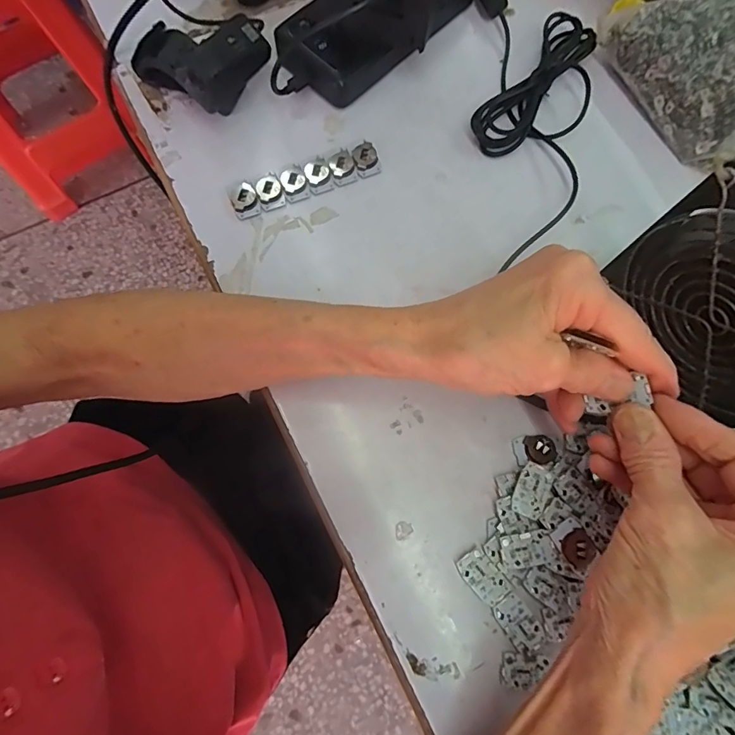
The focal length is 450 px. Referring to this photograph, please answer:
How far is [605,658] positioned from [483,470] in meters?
0.11

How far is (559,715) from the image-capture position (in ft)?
0.63

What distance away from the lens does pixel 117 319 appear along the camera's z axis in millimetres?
244

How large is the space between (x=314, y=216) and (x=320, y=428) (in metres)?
0.15

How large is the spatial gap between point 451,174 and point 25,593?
350mm

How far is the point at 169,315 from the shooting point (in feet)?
0.79

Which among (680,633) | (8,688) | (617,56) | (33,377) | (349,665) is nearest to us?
(680,633)

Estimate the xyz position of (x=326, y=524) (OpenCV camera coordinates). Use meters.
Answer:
(-0.024, 0.091, 0.264)

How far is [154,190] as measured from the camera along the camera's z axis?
1.24 m

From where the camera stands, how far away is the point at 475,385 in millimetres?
205

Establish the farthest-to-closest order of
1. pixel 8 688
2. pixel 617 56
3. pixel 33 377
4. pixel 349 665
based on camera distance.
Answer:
pixel 349 665
pixel 617 56
pixel 33 377
pixel 8 688

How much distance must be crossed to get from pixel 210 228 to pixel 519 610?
30.2 cm

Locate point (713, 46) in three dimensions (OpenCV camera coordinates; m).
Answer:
(0.234, -0.217, 0.307)

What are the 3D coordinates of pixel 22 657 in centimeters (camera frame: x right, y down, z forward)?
(-15.9, 13.4, 20.9)

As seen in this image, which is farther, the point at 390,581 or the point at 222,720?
the point at 222,720

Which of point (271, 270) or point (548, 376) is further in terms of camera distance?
point (271, 270)

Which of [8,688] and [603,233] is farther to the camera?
[603,233]

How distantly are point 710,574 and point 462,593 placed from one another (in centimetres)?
12.3

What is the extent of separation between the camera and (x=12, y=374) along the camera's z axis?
224 mm

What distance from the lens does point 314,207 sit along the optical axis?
31.6 cm

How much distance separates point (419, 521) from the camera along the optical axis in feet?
0.87

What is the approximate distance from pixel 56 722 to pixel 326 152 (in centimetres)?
35.4

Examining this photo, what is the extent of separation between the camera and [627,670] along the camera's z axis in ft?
0.57
